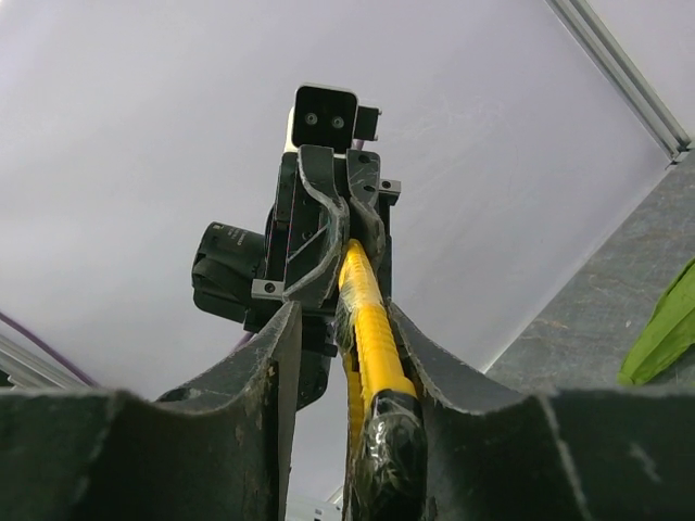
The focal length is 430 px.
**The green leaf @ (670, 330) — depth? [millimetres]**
482 millimeters

